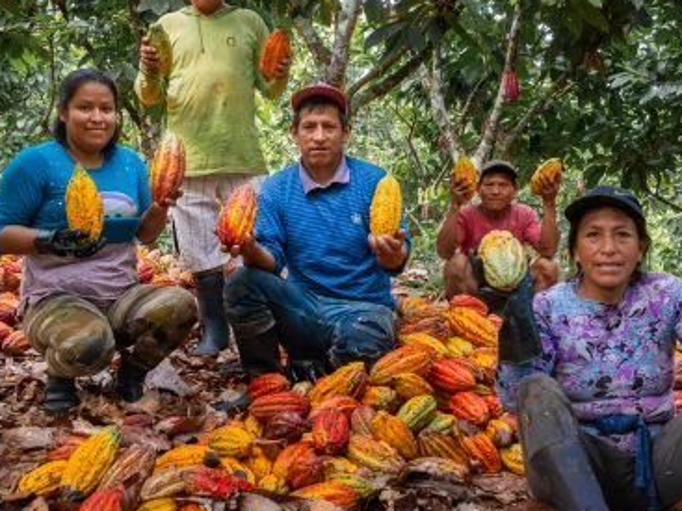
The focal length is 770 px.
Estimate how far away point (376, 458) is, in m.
2.232
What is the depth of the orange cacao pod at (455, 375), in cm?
273.6
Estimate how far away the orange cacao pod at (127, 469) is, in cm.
201.4
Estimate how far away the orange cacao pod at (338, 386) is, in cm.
260.4
